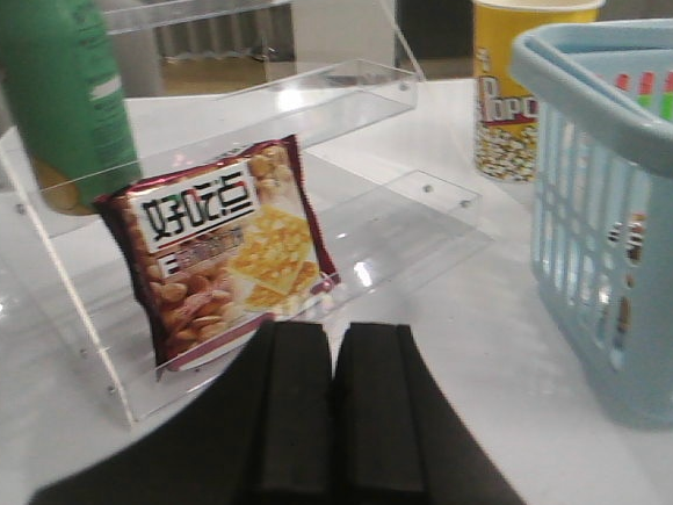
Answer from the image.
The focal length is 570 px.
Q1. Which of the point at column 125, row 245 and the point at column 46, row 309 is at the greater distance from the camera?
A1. The point at column 46, row 309 is further away.

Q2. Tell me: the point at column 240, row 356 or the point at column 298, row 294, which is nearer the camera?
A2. The point at column 240, row 356 is closer.

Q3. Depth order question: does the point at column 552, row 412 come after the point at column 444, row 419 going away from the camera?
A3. Yes.

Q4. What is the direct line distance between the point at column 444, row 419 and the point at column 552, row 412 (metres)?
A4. ~0.294 m

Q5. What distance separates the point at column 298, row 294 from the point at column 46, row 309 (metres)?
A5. ~0.199 m

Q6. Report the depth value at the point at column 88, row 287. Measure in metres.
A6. Close to 0.466 m.

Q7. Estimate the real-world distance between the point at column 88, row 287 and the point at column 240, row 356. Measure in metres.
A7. It comes to 0.412 m.

